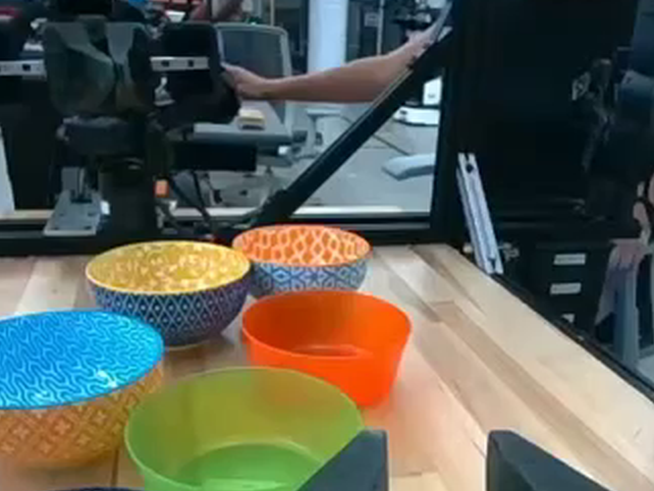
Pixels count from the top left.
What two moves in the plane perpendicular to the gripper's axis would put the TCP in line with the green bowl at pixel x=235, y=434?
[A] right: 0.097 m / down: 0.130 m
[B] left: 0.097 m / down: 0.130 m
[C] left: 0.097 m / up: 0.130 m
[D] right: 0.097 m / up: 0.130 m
[B] left: 0.097 m / down: 0.130 m

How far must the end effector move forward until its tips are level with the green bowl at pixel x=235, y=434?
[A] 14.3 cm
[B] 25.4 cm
[B] 25.4 cm

